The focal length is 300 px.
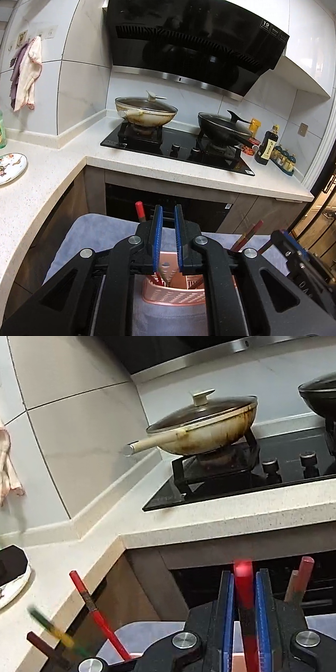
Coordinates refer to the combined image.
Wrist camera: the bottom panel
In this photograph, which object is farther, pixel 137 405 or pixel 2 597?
pixel 137 405

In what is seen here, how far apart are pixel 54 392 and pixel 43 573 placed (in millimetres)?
467

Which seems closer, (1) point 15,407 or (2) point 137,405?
(1) point 15,407

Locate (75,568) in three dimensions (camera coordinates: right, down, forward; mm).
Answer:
(-208, 137, 638)

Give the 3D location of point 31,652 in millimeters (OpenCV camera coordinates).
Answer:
(-246, 240, 431)

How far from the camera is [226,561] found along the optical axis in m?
0.65

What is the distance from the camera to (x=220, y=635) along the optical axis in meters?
0.08

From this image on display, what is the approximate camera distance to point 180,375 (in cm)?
107.1

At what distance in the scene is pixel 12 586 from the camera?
25.61 inches

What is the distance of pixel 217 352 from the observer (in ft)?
3.07

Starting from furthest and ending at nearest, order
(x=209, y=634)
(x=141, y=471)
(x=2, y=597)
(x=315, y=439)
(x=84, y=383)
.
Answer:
(x=141, y=471)
(x=84, y=383)
(x=315, y=439)
(x=2, y=597)
(x=209, y=634)

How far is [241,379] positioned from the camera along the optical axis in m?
0.99

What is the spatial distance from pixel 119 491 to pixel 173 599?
37.9cm

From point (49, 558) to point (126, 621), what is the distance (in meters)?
0.26

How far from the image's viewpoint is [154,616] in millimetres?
802

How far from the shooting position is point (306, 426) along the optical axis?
0.95 m

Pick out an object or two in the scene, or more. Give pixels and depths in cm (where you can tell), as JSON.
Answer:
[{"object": "green chopstick", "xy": [55, 630]}, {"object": "red chopstick", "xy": [247, 618], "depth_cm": 11.1}]

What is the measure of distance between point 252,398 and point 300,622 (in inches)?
30.67
